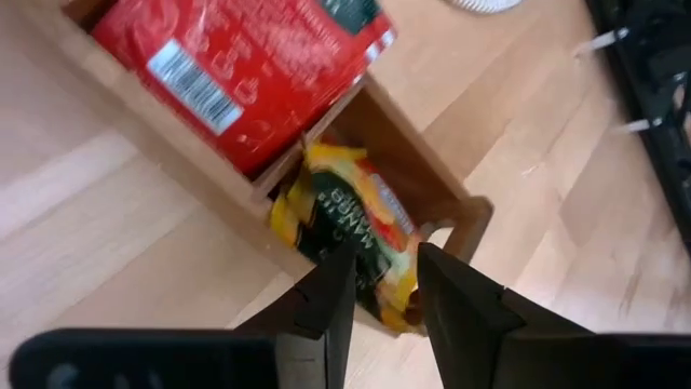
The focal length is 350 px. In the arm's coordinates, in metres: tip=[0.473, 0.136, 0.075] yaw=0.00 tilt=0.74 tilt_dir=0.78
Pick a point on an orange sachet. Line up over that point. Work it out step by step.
Orange sachet: at (351, 216)
Going straight down, the gripper lands at: (286, 255)
Offset right in the picture ≈ 0.001 m
Offset up in the picture ≈ 0.015 m
Picture right, in the arm's axes = (cos(yaw), sin(yaw)) = (cos(0.00), sin(0.00)) = (1.000, 0.000)
Picture up, in the arm's axes = (-sin(yaw), cos(yaw)) = (0.000, 1.000)
Move = offset right × picture right + offset up × picture up = 0.001 × (1.000, 0.000) + 0.015 × (0.000, 1.000) = (0.001, 0.015) m
New position = tip + move = (0.473, 0.136) + (0.001, 0.015) = (0.474, 0.151) m
Length of the move = √(0.001² + 0.015²) = 0.015 m
Lined up before the move (within 0.02 m)? 0.015 < 0.02, so yes
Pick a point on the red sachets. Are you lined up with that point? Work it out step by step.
Red sachets: at (248, 65)
Going straight down, the gripper lands at: (286, 255)
Offset right in the picture ≈ -0.038 m
Offset up in the picture ≈ 0.065 m
Picture right, in the arm's axes = (cos(yaw), sin(yaw)) = (cos(0.00), sin(0.00)) = (1.000, 0.000)
Picture up, in the arm's axes = (-sin(yaw), cos(yaw)) = (0.000, 1.000)
Move = offset right × picture right + offset up × picture up = -0.038 × (1.000, 0.000) + 0.065 × (0.000, 1.000) = (-0.038, 0.065) m
New position = tip + move = (0.473, 0.136) + (-0.038, 0.065) = (0.435, 0.201) m
Length of the move = √((-0.038)² + 0.065²) = 0.075 m
Lined up (within 0.02 m)? 0.075 ≥ 0.02, so no
